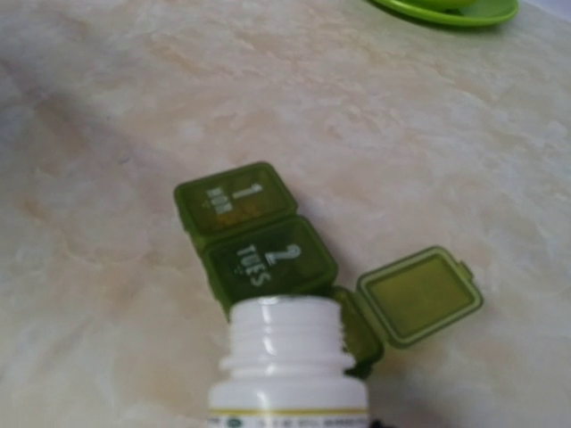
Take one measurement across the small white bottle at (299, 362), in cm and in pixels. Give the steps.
Real size ≈ 2.7 cm
Edge pixels: (221, 362), (353, 362)
Size in the image = 353 - 221 = 132 px
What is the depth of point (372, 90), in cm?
26.0
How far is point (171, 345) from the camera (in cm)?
15.2
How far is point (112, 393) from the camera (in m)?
0.139
